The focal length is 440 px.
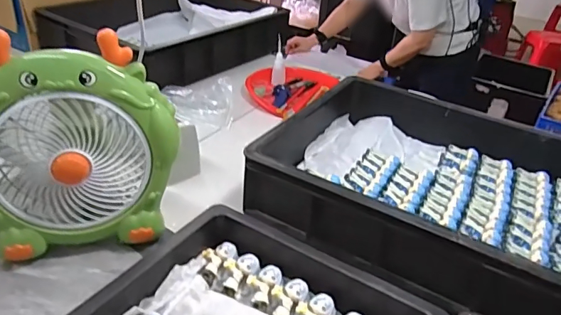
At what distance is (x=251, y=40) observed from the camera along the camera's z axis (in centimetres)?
129.6

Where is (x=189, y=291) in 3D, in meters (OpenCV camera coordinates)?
(-0.102, 0.150, 0.500)

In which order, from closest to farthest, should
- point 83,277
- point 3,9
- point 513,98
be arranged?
point 83,277 < point 3,9 < point 513,98

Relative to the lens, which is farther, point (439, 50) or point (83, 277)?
point (439, 50)

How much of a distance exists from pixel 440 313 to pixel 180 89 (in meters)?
0.746

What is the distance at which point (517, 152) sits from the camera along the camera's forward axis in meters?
0.784

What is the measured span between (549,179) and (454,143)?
0.554 feet

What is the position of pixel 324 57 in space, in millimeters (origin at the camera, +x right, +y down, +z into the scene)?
(179, -404, 1798)

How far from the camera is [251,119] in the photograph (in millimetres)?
1008

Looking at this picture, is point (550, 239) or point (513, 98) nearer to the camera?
point (550, 239)

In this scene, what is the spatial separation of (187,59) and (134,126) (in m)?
0.569

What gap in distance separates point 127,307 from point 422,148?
624 mm

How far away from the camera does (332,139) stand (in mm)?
864

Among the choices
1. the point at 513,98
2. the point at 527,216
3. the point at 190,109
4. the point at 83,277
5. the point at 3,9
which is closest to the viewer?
the point at 83,277

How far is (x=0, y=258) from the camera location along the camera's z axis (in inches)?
23.33

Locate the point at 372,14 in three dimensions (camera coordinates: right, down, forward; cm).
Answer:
(44.7, -69.1, 213.5)

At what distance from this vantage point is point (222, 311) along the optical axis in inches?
18.69

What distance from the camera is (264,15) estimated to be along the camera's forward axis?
4.477 feet

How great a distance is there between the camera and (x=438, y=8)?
4.498 feet

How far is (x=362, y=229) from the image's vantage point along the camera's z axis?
0.583 meters

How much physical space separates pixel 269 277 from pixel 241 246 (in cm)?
6.0

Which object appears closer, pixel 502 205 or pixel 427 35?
pixel 502 205

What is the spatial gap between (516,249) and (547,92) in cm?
180.3
